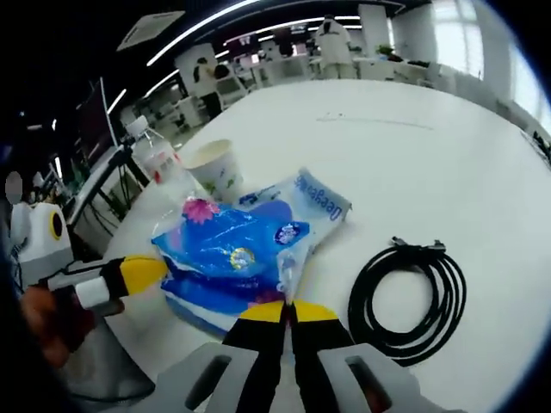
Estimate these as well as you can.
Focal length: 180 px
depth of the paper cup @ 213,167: 20.9 centimetres
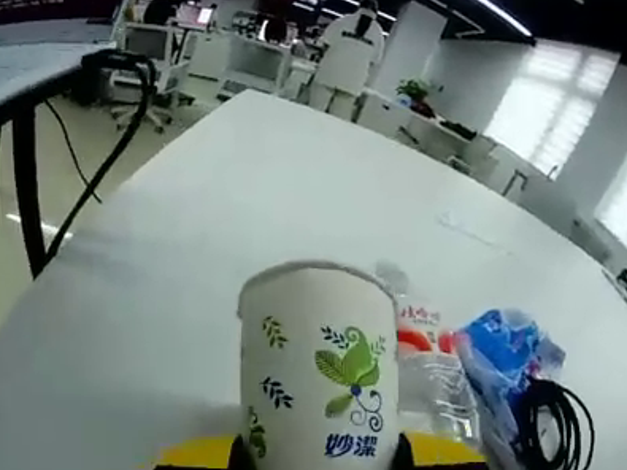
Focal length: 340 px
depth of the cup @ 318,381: 9.4 centimetres
